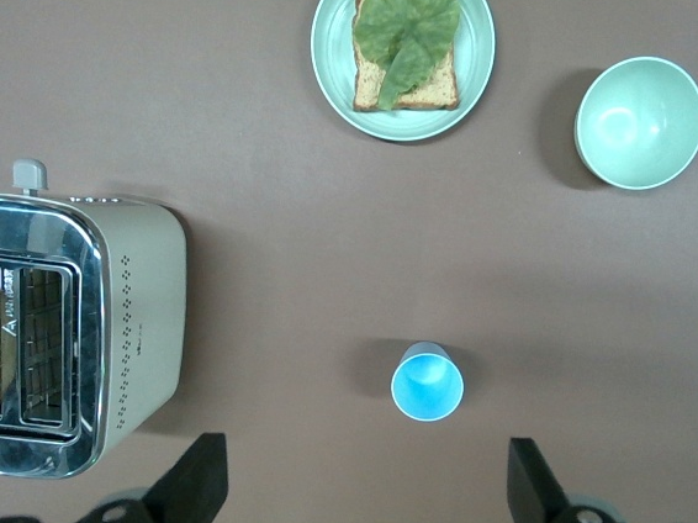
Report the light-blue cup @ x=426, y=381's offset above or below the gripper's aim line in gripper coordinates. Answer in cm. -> Go 9.6 cm down.
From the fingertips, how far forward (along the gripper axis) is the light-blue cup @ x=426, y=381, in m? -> Looks like 0.415 m.
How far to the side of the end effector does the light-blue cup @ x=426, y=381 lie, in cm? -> From here, 4.3 cm right.
